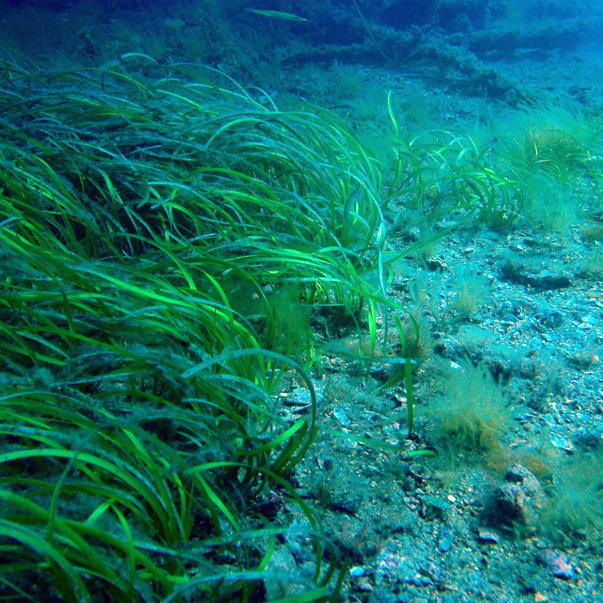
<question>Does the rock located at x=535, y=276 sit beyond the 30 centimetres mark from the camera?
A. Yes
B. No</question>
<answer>A. Yes</answer>
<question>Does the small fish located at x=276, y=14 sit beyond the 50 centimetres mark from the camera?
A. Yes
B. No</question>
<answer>A. Yes</answer>
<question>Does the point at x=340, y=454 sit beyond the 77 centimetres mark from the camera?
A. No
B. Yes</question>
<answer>A. No</answer>
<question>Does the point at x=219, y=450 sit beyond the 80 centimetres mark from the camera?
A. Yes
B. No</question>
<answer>B. No</answer>
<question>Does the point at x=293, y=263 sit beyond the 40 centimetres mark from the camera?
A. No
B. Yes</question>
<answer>B. Yes</answer>
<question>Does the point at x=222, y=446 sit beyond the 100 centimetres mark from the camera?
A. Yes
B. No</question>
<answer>B. No</answer>
